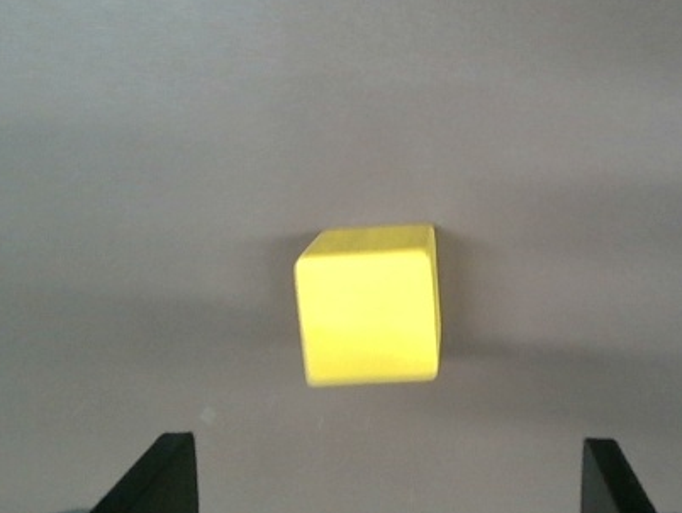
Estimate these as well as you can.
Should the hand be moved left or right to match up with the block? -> left
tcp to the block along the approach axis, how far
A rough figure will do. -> 8 centimetres
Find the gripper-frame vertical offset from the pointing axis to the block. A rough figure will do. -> 2 centimetres up
